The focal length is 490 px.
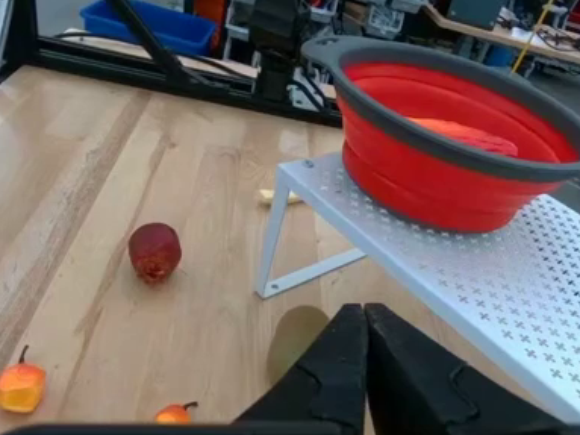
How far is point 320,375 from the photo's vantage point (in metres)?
0.069

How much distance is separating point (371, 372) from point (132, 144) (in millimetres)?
578

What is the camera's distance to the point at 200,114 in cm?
72.2

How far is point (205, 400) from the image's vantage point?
1.161ft

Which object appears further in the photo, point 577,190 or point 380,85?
point 577,190

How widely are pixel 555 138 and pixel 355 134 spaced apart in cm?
16.9

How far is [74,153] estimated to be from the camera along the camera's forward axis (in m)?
0.571

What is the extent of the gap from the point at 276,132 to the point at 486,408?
0.687 m

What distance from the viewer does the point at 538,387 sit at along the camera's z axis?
0.253 metres

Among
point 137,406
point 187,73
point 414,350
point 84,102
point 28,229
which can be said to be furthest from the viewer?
point 187,73

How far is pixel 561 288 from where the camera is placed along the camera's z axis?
32.1 centimetres

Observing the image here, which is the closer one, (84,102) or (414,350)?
(414,350)

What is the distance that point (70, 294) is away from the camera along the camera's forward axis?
1.338ft

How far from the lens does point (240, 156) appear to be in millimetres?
647

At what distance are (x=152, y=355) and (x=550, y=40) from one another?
2.563 meters

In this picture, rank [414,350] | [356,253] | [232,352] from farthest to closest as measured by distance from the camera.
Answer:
[356,253]
[232,352]
[414,350]

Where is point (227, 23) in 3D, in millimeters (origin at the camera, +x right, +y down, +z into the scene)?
(-277, -874, 2255)

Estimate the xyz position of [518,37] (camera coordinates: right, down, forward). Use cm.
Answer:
(104.4, -82.1, 219.8)

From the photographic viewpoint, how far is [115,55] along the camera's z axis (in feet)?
2.521

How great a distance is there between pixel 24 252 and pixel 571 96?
486.3 centimetres

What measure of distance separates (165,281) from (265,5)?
17.27 inches

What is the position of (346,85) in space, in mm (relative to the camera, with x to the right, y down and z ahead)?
(35, -81, 302)
